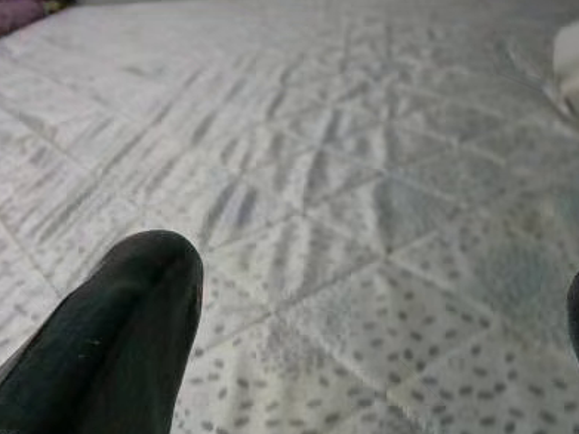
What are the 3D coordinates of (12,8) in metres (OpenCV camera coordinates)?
(-0.567, -0.430, 1.322)

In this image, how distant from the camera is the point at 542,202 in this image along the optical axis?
480 mm

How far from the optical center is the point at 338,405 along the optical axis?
1.051 feet

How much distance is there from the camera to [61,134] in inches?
28.96

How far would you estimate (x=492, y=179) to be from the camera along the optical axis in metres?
0.520

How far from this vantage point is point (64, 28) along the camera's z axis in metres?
1.261

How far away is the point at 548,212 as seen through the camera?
18.34 inches

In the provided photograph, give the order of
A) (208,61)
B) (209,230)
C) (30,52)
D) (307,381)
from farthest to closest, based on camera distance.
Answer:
(30,52) → (208,61) → (209,230) → (307,381)

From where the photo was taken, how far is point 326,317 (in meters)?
0.384

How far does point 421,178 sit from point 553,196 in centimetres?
11.5

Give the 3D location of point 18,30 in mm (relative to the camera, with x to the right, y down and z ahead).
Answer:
(-541, -374, 1285)

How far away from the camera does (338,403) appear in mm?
320

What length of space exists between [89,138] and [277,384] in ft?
1.549

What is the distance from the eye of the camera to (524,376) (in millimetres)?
320

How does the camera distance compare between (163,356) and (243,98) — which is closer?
(163,356)

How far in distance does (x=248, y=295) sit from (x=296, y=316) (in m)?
0.043

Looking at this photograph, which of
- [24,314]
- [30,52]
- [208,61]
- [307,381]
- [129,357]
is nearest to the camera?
[129,357]

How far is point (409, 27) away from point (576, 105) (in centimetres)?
48.2

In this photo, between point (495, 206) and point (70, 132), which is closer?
point (495, 206)

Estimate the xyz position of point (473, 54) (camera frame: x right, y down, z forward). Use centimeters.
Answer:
(26.2, -23.2, 84.2)

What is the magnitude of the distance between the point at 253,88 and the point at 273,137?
174 millimetres

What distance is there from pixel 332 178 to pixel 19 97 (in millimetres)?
545

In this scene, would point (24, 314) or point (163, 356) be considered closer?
point (163, 356)
